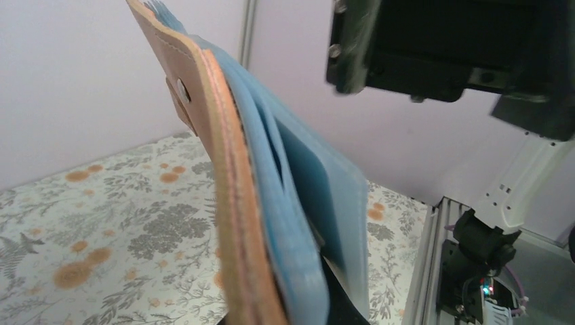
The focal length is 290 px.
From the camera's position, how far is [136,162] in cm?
69.5

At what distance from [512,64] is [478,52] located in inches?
0.60

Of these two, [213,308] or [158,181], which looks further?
[158,181]

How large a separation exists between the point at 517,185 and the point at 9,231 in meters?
0.775

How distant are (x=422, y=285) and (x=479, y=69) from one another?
50.6 centimetres

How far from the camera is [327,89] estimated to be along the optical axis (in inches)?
34.72

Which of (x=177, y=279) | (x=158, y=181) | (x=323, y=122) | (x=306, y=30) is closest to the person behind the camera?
(x=177, y=279)

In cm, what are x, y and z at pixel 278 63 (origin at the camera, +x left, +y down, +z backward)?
(3.3, -31.2, -92.9)

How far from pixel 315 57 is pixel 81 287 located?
762 millimetres

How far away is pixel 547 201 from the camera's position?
27.86 inches

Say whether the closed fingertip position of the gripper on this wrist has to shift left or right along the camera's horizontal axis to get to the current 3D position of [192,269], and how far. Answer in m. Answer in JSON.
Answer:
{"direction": "left", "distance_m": 0.156}

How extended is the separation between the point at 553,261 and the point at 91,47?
1096mm

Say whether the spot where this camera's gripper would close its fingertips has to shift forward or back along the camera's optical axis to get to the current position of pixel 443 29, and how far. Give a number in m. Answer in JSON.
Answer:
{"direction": "forward", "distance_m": 0.038}

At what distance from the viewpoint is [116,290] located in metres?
0.415

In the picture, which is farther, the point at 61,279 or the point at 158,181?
the point at 158,181

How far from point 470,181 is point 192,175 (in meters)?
0.722

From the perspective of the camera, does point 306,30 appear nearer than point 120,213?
No

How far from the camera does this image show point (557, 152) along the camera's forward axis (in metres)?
0.376

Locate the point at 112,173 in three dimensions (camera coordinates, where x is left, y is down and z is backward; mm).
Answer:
(388, 26, -641)

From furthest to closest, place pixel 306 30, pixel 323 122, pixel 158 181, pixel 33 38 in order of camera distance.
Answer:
pixel 323 122 > pixel 306 30 > pixel 158 181 > pixel 33 38

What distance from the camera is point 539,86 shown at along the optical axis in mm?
119

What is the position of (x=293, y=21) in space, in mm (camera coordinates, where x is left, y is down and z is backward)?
(-15, -413, -859)

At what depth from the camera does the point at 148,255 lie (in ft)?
1.561

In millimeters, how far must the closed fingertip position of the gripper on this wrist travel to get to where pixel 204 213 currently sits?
527

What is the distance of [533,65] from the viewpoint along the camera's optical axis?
119 mm

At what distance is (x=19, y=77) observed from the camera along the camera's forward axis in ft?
1.619

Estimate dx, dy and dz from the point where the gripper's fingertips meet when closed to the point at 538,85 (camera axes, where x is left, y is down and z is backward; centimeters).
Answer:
(-10.0, -6.6, -2.3)
